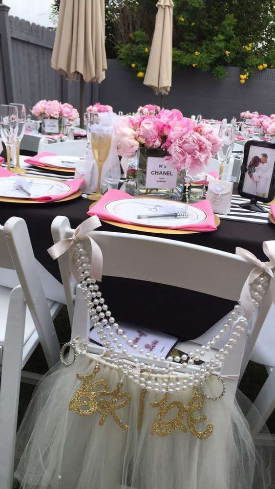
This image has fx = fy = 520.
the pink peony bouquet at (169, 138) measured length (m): 0.29
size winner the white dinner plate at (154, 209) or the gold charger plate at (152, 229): gold charger plate
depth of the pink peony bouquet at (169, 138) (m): 1.46
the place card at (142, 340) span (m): 0.21
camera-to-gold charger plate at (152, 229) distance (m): 1.28
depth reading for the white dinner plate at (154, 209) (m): 1.42
